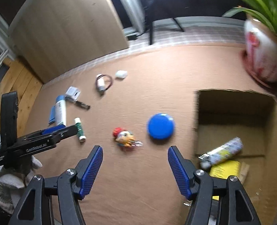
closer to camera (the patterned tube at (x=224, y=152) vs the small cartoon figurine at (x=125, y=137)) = The patterned tube
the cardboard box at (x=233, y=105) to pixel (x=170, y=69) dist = 0.17 meters
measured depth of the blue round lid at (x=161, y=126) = 0.21 meters
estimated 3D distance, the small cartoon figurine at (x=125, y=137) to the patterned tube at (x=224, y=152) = 0.17 meters
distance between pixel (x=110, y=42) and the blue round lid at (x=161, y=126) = 0.34 meters
